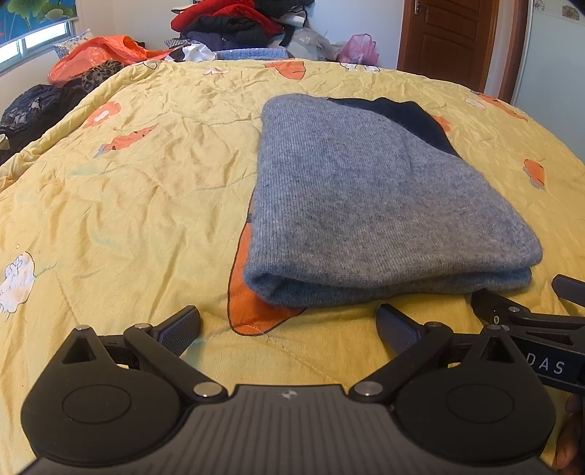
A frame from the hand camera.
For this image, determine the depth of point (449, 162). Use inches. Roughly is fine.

Approx. 8 inches

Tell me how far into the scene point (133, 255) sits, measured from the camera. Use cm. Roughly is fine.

Approx. 17 centimeters

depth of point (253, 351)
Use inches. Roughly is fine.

Approx. 5 inches

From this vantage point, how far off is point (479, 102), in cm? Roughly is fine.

Approx. 49 centimeters

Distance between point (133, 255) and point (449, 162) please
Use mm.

Approx. 267 millimeters

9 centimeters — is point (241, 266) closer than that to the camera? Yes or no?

No

